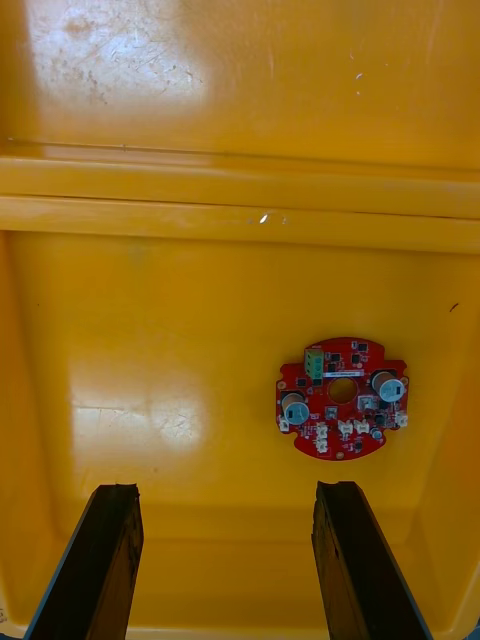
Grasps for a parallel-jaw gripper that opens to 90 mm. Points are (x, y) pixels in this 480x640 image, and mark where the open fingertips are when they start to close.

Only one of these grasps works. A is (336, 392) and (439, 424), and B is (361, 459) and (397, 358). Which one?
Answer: B

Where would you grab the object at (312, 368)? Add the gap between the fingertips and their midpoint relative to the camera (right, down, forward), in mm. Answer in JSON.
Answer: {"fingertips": [[277, 441], [325, 341]], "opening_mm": 85, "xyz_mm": [47, 58, 269]}

